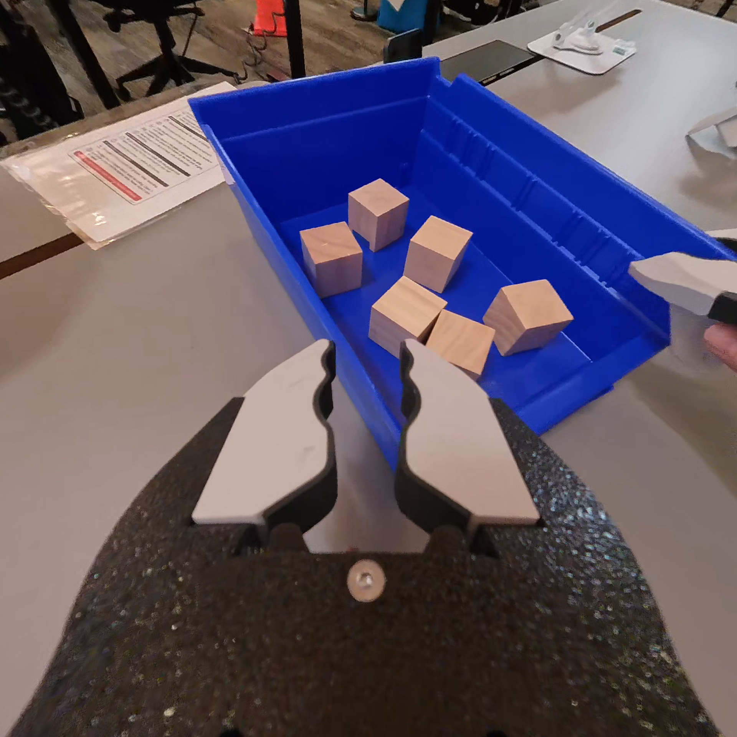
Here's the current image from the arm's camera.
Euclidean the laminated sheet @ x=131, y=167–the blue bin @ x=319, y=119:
227 mm
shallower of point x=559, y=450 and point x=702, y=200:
Point x=559, y=450
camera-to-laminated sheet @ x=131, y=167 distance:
332 mm
